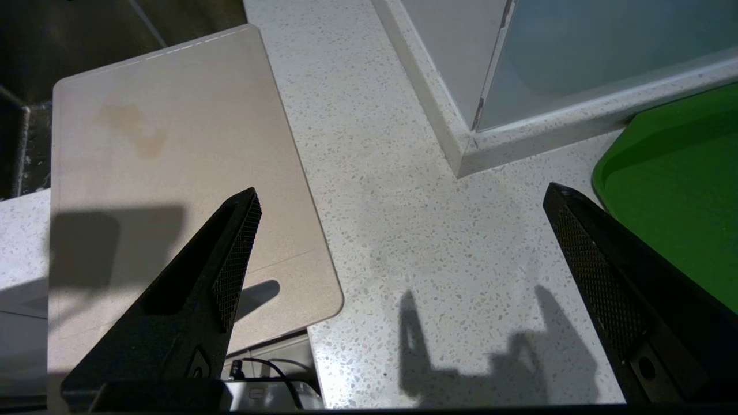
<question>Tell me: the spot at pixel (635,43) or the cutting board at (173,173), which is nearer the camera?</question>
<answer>The spot at pixel (635,43)</answer>
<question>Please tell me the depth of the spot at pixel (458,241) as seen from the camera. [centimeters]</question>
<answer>~33 cm</answer>
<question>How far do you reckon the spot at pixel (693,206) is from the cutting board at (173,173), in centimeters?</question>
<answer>~50 cm</answer>
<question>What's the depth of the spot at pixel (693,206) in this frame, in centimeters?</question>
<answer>~33 cm</answer>
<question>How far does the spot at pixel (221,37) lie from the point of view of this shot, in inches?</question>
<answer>~18 in</answer>
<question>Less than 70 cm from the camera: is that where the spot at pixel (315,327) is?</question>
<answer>Yes</answer>
